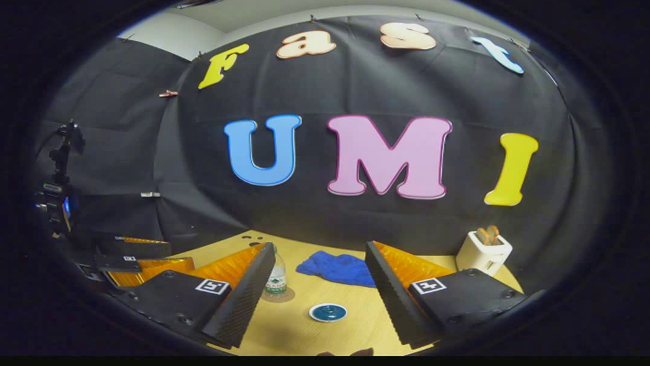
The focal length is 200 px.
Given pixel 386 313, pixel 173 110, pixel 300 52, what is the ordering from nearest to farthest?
pixel 386 313 → pixel 300 52 → pixel 173 110

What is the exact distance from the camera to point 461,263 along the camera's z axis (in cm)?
56.1

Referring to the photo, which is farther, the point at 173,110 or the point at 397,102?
the point at 173,110

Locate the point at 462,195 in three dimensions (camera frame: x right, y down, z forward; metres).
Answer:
(0.477, 0.056, 0.549)

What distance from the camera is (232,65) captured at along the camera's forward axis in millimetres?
780

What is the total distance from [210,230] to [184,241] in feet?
0.640

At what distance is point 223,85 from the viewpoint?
31.27 inches

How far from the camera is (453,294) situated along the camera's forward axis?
0.188 feet

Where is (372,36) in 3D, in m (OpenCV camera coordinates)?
(0.213, -0.723, 0.590)

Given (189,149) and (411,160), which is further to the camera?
(189,149)

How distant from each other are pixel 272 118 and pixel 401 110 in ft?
1.600

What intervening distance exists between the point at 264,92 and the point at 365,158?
532mm

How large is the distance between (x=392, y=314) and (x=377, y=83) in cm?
74.2

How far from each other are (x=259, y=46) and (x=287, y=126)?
0.598m

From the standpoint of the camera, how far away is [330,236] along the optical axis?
0.749m

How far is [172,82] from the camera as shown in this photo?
0.860m

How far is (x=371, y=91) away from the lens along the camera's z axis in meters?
0.616

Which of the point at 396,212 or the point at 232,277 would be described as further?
the point at 396,212

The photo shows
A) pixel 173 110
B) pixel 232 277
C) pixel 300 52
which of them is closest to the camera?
pixel 232 277

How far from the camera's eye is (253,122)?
0.730 metres

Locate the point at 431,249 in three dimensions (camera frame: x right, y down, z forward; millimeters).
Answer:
(413, 296, 632)

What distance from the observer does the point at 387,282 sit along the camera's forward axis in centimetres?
9.2

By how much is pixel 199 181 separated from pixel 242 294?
3.397 feet
